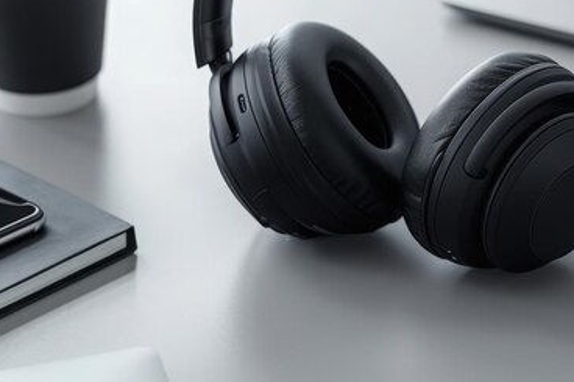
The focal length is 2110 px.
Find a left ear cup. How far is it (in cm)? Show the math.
Pixel: (320, 130)
Opposite edges: (276, 33), (365, 231)
Apparent size = sqrt((365 - 276)**2 + (231 - 33)**2) = 217 px
Physical size ~ 9.1 cm
Depth = focal length * physical size / apparent size = 2110 * 9.1 / 217 = 88.5 cm
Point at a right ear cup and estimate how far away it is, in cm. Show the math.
Pixel: (507, 167)
Opposite edges: (445, 258), (571, 74)
Apparent size = sqrt((571 - 445)**2 + (258 - 74)**2) = 223 px
Physical size ~ 9.1 cm
Depth = focal length * physical size / apparent size = 2110 * 9.1 / 223 = 86.1 cm
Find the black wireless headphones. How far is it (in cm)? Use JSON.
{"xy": [362, 119], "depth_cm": 91.6}
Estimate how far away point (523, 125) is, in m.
0.854
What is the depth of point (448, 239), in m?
0.864
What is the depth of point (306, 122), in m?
0.872
